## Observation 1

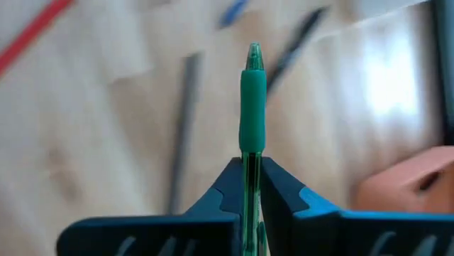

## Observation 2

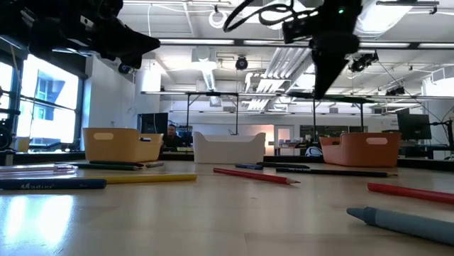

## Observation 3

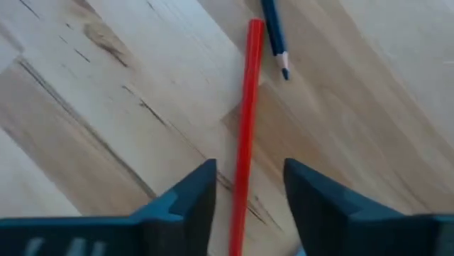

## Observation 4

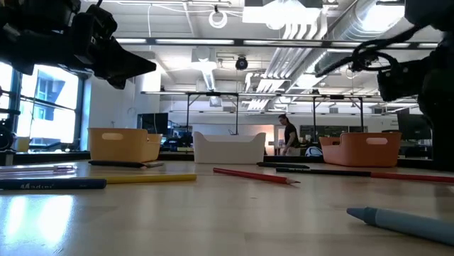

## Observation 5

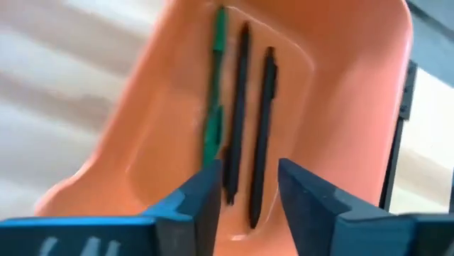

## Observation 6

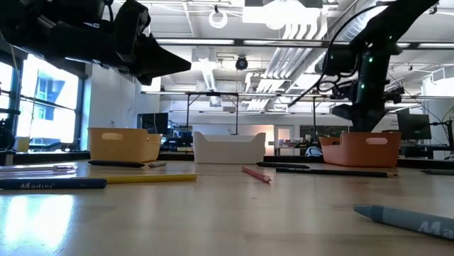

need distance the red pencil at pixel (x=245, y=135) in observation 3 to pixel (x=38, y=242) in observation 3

Close to 9.0 cm.

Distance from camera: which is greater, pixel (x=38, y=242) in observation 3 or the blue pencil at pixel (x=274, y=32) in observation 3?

The blue pencil at pixel (x=274, y=32) in observation 3 is the more distant one.

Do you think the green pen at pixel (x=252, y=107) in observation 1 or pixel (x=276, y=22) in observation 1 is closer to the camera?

I'd say the green pen at pixel (x=252, y=107) in observation 1.

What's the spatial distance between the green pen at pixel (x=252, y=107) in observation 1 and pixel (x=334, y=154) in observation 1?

Best guess: 22.8 cm.

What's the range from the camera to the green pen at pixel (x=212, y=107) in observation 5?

Around 18.0 cm.

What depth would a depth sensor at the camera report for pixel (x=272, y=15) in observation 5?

Approximately 19.9 cm.

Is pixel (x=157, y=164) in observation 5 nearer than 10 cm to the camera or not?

no

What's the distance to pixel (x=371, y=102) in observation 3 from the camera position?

About 11.3 cm from the camera.

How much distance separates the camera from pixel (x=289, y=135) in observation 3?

Pixel (x=289, y=135) in observation 3 sits about 11.8 cm away.

